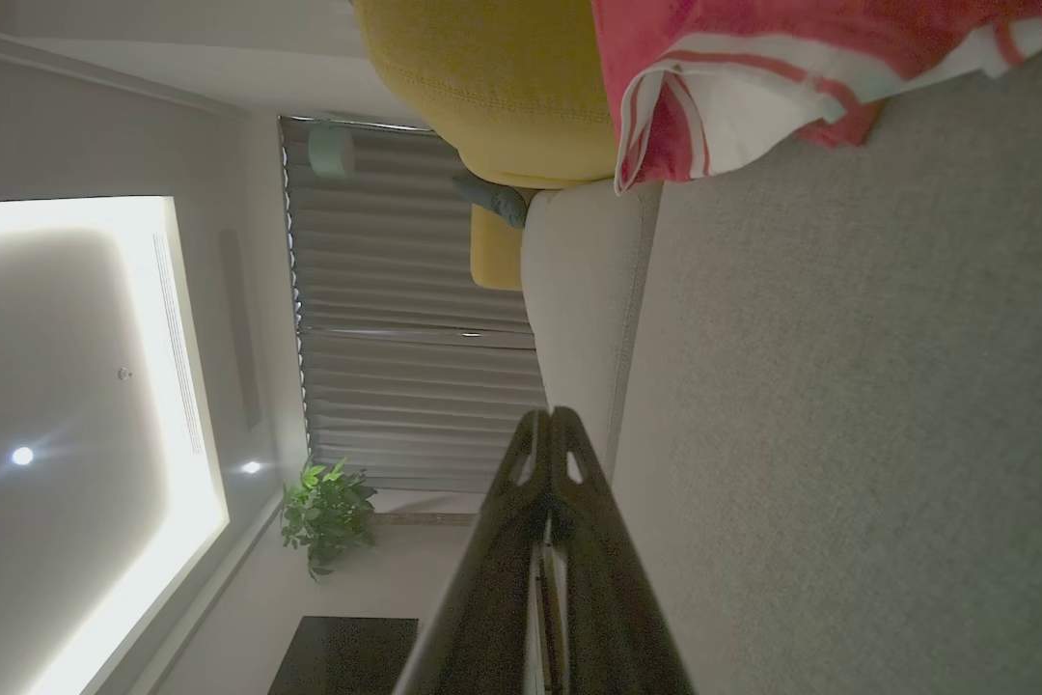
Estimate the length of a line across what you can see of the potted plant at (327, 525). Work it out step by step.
True size ≈ 76.7 cm
Edge pixels: (326, 575), (330, 468)
Size in pixels = √((330 - 326)² + (575 - 468)²) = 107 px
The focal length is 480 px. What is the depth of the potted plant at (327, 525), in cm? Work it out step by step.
Depth = focal length · true size / size in pixels = 480 · 76.7 / 107 = 344.1 cm
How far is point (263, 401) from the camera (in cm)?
396.7
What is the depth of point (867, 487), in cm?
15.2
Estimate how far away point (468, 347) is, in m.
3.931
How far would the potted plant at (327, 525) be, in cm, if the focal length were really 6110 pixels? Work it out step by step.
Depth = focal length · true size / size in pixels = 6110 · 76.7 / 107 = 4379.8 cm
